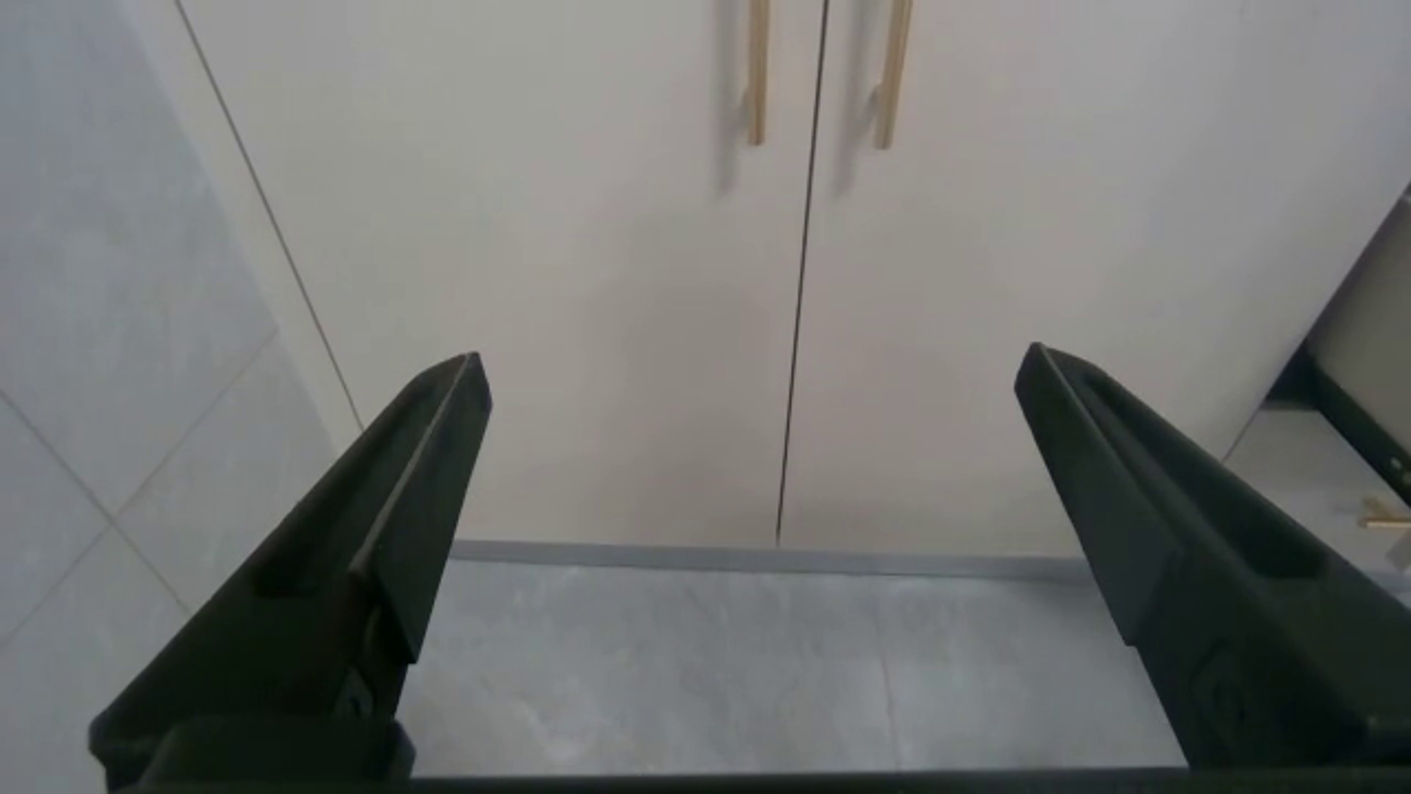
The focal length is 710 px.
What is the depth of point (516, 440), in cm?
68.2
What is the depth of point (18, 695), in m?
0.40
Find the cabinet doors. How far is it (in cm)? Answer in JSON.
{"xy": [995, 287], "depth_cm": 54.4}
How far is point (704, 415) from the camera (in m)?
0.65
